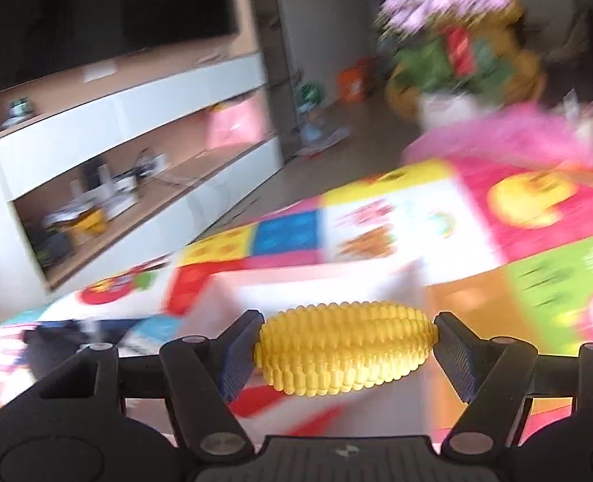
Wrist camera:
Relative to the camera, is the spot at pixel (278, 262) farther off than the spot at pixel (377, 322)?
Yep
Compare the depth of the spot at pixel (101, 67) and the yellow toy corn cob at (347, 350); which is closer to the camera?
The yellow toy corn cob at (347, 350), I think.
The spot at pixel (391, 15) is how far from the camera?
I'd estimate 113.0cm.
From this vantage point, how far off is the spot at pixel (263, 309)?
The depth is 40.1cm.
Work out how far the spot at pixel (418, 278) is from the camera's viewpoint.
33.5cm from the camera.
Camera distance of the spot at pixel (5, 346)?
I'd estimate 46.3cm.
